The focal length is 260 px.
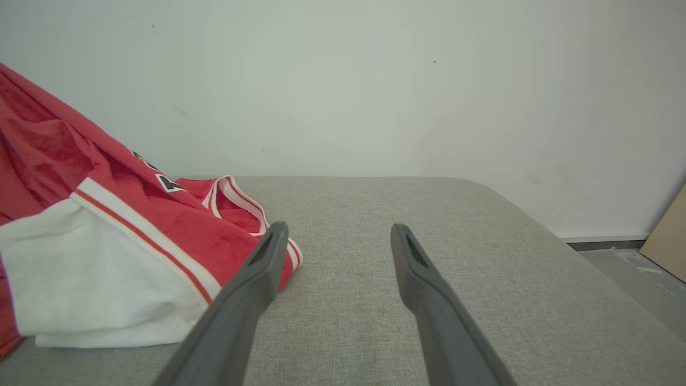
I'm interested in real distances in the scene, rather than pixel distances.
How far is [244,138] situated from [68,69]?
36.7 centimetres

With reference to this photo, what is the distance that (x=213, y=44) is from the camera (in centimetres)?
51.3

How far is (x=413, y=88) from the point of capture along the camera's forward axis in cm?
58.3

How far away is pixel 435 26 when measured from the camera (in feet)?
1.741

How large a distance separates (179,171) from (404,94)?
551 mm

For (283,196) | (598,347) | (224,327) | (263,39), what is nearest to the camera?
(224,327)

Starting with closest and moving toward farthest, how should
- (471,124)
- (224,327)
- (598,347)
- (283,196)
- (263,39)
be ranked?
(224,327) → (598,347) → (283,196) → (263,39) → (471,124)

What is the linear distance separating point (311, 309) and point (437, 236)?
0.580 ft

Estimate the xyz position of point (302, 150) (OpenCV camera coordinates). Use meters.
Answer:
(-0.093, -0.098, 0.628)

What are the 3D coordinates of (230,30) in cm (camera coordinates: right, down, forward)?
(-21.5, -31.4, 50.5)

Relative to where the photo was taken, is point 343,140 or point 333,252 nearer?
point 333,252

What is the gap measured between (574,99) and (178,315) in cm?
87.3

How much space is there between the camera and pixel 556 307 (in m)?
0.234

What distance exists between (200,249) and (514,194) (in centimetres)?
81.1

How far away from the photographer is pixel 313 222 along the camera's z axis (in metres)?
0.316

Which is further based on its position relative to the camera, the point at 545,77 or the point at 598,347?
the point at 545,77

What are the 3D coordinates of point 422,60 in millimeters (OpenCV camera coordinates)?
(172, -279, 558)

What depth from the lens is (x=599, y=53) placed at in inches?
22.79

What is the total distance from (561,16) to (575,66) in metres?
0.121

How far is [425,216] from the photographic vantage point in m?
0.352

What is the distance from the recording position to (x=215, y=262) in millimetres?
203

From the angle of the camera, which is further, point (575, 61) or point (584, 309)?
point (575, 61)

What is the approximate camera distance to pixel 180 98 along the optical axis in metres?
0.552
